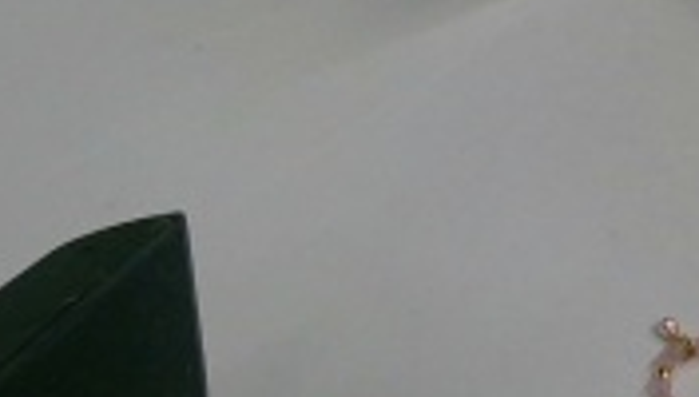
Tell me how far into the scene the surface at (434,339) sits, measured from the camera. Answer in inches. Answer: 7.8
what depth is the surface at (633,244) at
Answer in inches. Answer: 8.7
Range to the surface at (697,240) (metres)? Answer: 0.222
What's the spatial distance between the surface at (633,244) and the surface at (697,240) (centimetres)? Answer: 1.9
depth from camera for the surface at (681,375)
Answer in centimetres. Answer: 18.9
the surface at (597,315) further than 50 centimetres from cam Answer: No.
